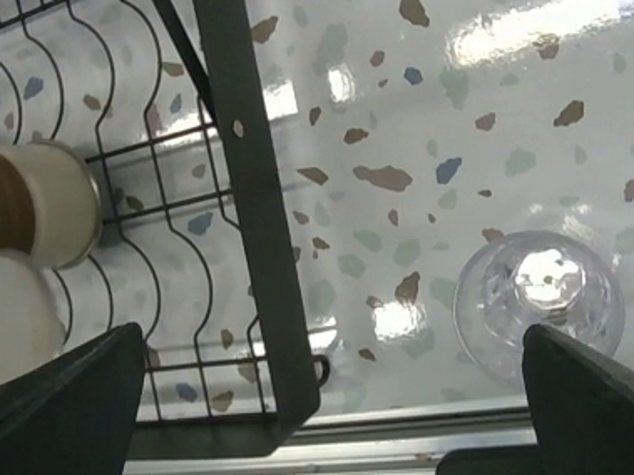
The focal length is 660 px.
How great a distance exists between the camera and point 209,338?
0.395 metres

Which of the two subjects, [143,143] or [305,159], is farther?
[143,143]

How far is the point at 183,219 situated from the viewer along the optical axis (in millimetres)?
391

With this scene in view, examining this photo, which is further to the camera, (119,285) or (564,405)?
(119,285)

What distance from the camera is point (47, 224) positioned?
1.137 feet

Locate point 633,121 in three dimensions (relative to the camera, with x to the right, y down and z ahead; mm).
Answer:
(140, -52, 289)

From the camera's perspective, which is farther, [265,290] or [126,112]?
[126,112]

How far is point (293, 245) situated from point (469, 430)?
0.448 feet

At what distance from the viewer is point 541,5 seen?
0.298 meters

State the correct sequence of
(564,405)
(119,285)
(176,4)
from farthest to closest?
(119,285)
(176,4)
(564,405)

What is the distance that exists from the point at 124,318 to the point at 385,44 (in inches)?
9.16

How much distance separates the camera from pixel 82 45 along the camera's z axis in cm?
40.3

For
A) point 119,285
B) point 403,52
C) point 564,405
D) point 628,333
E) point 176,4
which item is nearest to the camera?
point 564,405

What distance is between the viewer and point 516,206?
1.031ft

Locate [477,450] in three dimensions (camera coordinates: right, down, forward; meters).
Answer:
(0.083, 0.111, 0.335)

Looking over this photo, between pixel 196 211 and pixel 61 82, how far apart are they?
0.402ft

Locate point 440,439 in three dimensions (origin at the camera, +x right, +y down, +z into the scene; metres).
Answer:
(0.066, 0.108, 0.346)

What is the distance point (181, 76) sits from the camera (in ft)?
1.240

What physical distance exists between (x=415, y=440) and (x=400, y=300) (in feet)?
0.256

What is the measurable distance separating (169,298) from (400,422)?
15.7cm

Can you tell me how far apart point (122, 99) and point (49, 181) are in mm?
73

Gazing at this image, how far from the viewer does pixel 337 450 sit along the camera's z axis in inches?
14.61

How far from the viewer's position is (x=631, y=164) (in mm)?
292
